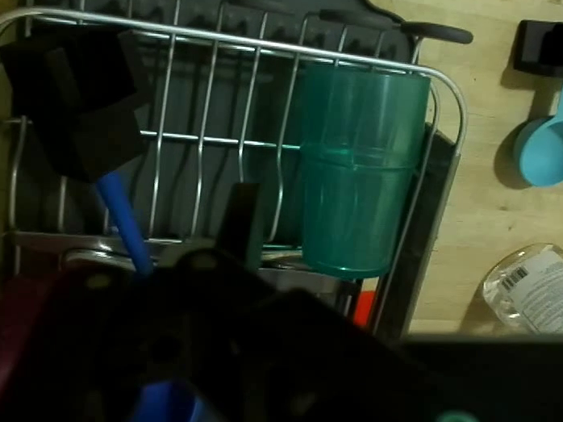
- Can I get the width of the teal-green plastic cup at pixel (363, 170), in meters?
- 0.079 m.
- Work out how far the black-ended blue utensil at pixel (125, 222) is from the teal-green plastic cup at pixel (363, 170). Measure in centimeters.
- 16.1 cm.
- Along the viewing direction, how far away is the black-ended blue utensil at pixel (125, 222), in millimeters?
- 393 mm.
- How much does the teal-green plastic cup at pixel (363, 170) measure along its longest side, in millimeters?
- 145 mm.
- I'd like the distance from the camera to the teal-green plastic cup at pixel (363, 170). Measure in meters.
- 0.382 m.
